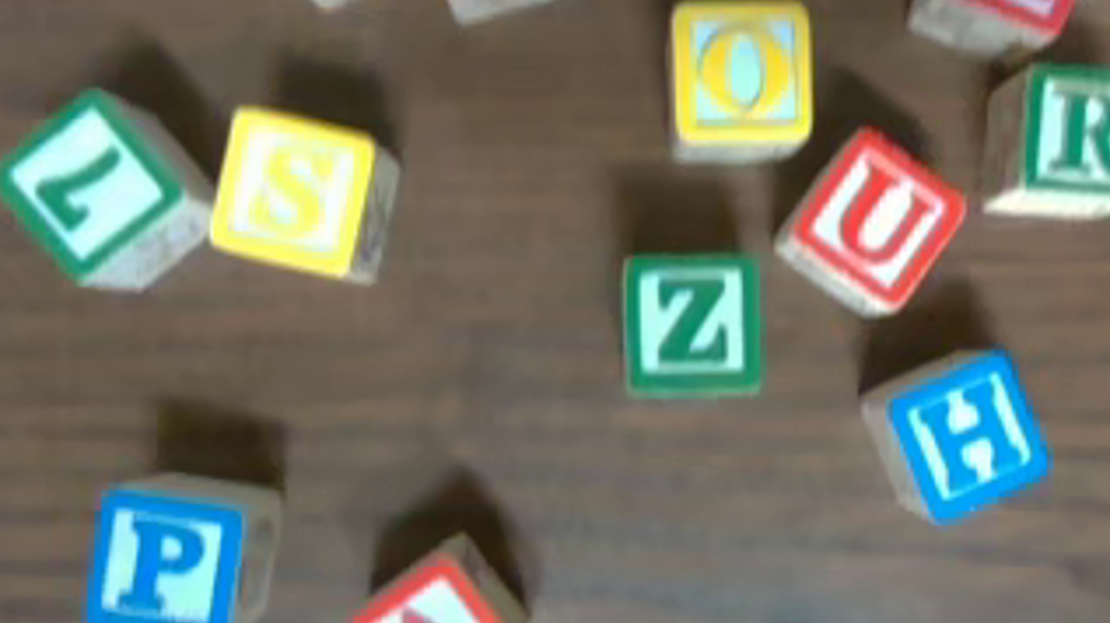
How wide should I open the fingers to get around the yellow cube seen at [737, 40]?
Something like 3.0 cm.
